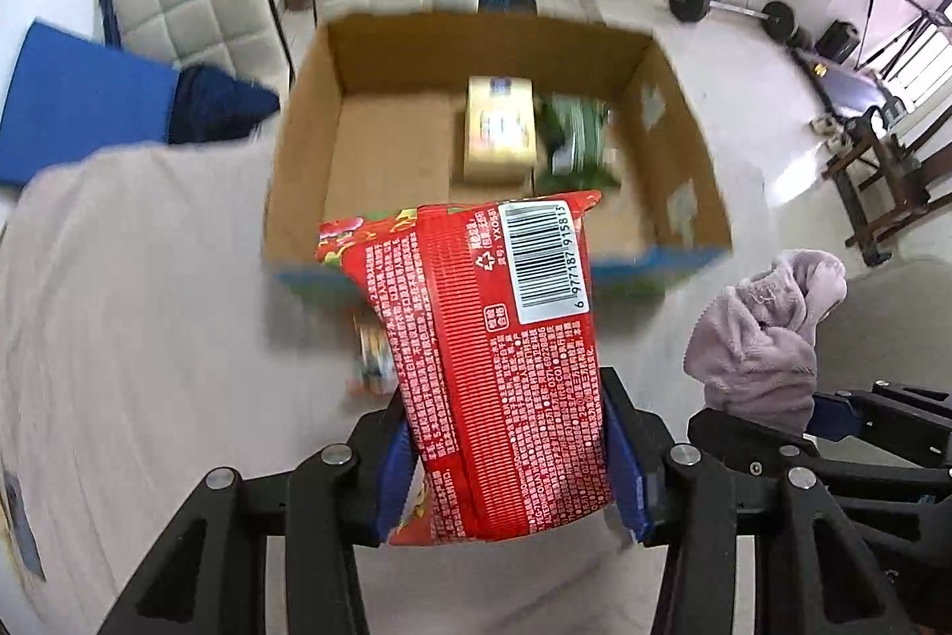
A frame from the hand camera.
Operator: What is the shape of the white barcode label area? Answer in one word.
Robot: Rectangular
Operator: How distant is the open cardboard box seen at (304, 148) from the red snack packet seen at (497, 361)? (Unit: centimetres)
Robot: Close to 31.0 centimeters.
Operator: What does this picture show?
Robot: A black gripper holds up a red packet with printed text above a cloth-covered surface, with an open box containing a couple of items behind it and a second gripper holding a pinkish cloth at the right.
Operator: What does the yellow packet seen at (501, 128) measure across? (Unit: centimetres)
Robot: Around 6.6 centimeters, I'd say.
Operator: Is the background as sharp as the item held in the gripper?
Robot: No, the held item is fairly sharp while the background is blurrier.
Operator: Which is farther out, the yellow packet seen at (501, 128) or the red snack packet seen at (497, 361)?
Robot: The yellow packet is farther.
